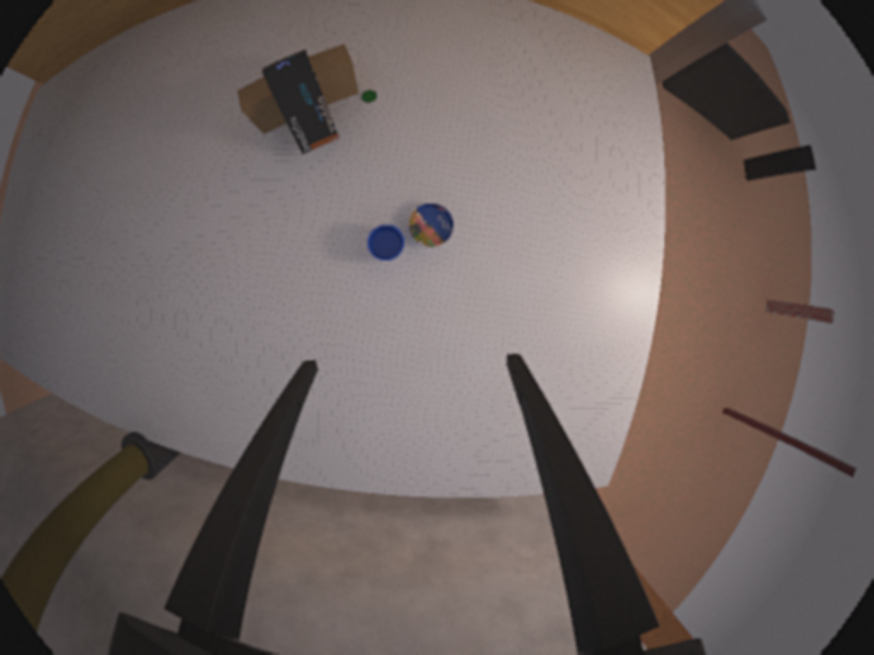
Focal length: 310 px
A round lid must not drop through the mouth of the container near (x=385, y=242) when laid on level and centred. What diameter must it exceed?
1.4 inches
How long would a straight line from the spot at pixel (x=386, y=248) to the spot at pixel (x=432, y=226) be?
2.3 inches
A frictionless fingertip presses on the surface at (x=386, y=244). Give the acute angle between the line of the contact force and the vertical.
0 deg
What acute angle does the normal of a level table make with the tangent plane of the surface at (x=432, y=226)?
90 deg
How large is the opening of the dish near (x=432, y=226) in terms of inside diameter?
1.9 inches
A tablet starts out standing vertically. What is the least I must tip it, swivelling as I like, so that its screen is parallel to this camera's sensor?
79 deg
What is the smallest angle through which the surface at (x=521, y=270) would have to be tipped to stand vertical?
90 deg
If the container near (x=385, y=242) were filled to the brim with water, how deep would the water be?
0.8 inches
